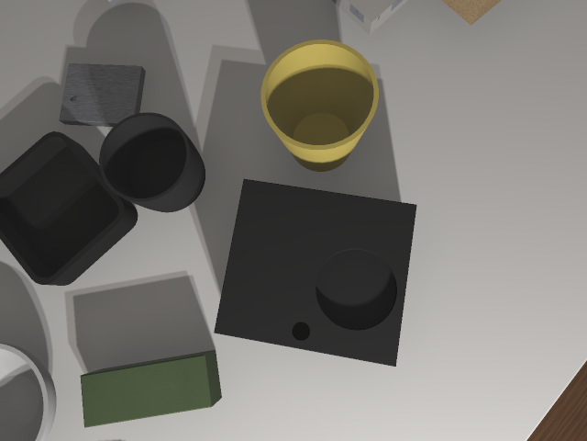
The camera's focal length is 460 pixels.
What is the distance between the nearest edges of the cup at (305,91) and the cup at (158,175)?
about 6.1 centimeters
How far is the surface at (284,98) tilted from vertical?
about 8°
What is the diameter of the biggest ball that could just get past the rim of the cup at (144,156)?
about 6.0 centimeters
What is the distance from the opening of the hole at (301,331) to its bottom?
about 0.8 centimeters
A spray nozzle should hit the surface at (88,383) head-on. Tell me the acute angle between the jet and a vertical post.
about 0°
